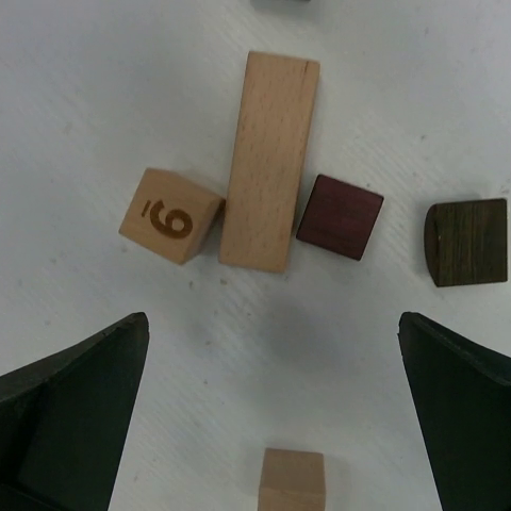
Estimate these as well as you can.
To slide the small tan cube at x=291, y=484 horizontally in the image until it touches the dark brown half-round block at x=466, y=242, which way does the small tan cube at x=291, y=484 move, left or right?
right

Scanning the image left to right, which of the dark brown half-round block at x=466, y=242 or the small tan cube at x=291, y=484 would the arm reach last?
the dark brown half-round block

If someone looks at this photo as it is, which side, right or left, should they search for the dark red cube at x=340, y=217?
right

